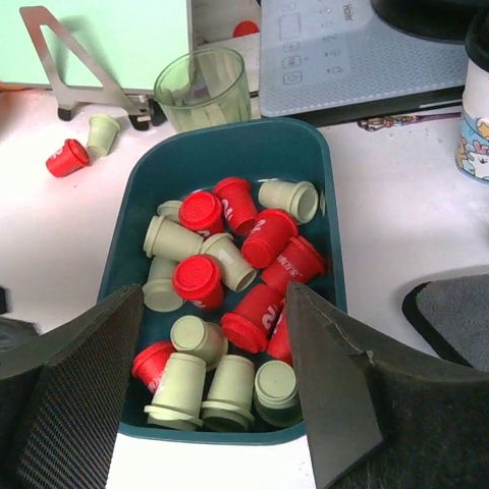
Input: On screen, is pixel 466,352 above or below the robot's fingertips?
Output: below
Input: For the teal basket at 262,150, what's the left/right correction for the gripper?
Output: right by 1.9 inches
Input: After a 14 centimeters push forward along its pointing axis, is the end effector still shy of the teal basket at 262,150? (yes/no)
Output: yes
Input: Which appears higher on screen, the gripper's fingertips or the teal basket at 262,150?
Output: the teal basket at 262,150
